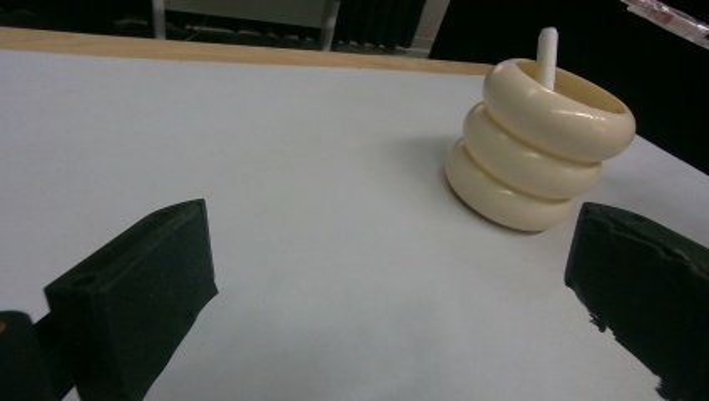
Which sits in front relative to the camera, the spot at (328, 386) or the white pen at (547, 55)? the spot at (328, 386)
Which sits in front relative to the camera, the holder at (535, 151) or the spot at (407, 106)? the holder at (535, 151)
Which sits in front relative to the camera, the spot at (445, 84) or the spot at (438, 319)? the spot at (438, 319)
